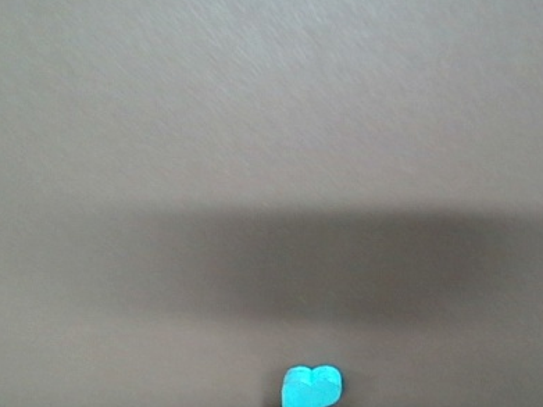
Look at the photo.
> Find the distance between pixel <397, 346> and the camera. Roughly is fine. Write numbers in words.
fifteen centimetres
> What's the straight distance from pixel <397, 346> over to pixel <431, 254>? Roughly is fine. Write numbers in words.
three centimetres
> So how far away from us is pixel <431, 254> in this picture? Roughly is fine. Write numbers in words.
fourteen centimetres
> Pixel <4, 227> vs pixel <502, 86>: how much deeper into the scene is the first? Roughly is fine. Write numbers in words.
two centimetres
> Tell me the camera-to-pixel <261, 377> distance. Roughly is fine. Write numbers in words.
fifteen centimetres
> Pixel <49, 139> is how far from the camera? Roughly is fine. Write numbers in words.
fifteen centimetres
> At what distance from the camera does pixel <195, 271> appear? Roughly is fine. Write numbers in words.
fifteen centimetres
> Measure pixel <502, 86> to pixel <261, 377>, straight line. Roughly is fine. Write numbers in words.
ten centimetres
